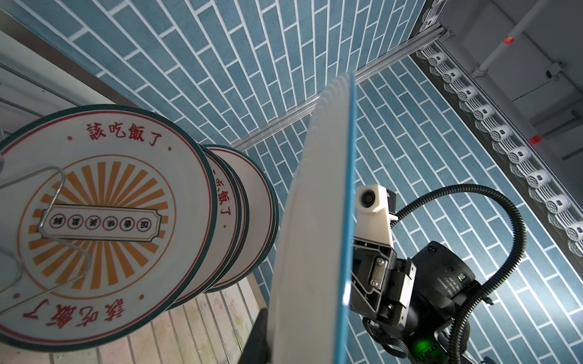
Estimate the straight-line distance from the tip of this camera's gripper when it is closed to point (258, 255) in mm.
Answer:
199

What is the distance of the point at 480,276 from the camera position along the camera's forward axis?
1.969ft

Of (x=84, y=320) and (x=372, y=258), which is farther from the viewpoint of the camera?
(x=372, y=258)

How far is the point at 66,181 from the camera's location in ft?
0.57

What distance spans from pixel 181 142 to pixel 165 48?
36.3 centimetres

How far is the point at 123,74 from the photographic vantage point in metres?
0.43

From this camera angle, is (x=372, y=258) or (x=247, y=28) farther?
(x=247, y=28)

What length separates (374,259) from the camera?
204mm

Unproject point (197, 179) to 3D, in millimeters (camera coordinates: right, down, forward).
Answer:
(-78, -17, 185)

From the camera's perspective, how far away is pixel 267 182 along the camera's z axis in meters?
0.30

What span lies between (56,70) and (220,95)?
0.43 m

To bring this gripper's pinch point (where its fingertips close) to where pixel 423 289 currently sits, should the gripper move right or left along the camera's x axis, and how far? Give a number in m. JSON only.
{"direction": "right", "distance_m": 0.168}

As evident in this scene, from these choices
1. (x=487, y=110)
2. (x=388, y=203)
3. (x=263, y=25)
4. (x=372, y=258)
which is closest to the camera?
(x=372, y=258)

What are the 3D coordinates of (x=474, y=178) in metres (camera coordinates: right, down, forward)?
(0.606, -0.062, 0.646)

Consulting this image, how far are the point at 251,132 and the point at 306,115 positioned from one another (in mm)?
227

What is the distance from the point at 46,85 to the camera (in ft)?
0.61

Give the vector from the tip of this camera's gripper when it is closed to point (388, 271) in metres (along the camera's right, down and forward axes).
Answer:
(0.105, 0.016, 0.107)

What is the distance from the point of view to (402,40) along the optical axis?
0.73 meters

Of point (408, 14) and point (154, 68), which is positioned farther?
point (408, 14)

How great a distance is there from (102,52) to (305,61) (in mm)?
484

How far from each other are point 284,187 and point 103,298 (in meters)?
0.63

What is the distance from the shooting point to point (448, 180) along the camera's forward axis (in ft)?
2.17

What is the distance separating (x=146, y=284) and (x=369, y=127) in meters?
0.78

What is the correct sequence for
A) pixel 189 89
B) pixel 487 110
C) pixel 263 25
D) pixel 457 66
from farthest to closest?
pixel 457 66 > pixel 487 110 > pixel 189 89 > pixel 263 25

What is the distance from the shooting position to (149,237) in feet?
0.57

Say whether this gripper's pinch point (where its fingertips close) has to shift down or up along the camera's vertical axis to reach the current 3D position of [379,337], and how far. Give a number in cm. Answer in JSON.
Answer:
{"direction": "down", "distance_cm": 10.6}

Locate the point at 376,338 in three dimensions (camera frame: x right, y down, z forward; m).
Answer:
(0.115, 0.160, 0.251)
